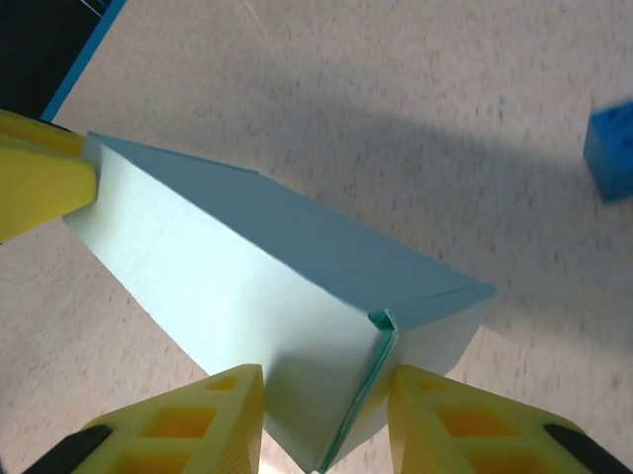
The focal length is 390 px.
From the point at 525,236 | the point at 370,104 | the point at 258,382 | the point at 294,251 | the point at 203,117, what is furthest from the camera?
the point at 203,117

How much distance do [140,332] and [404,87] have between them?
28.7cm

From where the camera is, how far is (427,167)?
0.25 m

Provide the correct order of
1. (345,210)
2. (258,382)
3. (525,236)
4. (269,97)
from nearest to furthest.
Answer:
(258,382) < (525,236) < (345,210) < (269,97)

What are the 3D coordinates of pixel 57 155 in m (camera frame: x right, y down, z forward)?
(-0.091, -0.030, 0.134)

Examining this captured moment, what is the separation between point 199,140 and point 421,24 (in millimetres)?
222

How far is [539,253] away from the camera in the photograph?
20.0 centimetres

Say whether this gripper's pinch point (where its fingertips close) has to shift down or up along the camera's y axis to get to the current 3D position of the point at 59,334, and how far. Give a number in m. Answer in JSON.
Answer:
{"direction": "down", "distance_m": 0.058}

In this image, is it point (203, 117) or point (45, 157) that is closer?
point (45, 157)

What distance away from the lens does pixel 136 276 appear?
0.434 ft

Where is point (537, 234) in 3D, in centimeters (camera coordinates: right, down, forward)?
(11.6, -0.3, 20.4)

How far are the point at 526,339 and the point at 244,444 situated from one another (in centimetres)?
16.5

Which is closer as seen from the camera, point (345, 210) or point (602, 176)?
point (602, 176)

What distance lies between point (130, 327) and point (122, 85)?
33.6 centimetres

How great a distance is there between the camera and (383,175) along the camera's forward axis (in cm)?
26.2

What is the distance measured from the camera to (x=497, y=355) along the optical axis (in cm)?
19.4

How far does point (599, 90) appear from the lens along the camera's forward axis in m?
0.21

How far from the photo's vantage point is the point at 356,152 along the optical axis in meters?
0.28

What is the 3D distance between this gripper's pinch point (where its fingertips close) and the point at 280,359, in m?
0.01

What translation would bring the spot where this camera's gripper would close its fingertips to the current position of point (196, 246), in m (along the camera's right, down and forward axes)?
(-0.037, -0.033, 0.022)

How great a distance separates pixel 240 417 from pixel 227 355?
0.04m

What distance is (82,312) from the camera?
373 millimetres

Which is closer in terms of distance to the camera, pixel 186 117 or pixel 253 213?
pixel 253 213

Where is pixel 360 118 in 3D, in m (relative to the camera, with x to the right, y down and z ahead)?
(0.032, -0.092, 0.288)

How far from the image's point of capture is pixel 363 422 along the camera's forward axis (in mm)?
90

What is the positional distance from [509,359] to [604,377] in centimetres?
3.8

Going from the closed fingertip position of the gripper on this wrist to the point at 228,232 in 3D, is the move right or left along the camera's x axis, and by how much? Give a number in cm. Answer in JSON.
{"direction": "left", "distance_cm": 2.6}
